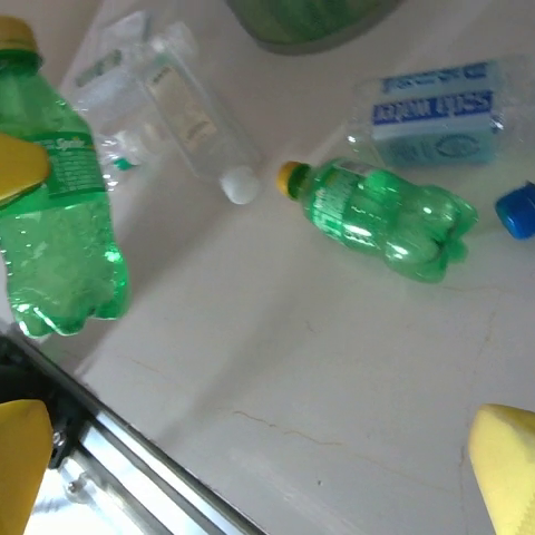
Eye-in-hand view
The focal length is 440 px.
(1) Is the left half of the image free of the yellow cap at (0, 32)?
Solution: no
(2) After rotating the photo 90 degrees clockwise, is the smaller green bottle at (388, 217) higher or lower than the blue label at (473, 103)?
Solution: higher
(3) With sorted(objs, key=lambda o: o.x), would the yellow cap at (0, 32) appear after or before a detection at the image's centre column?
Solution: before
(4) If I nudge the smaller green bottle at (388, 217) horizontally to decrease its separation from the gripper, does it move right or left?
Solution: left
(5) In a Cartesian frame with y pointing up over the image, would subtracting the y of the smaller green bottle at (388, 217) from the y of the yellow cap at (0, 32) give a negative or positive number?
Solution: positive
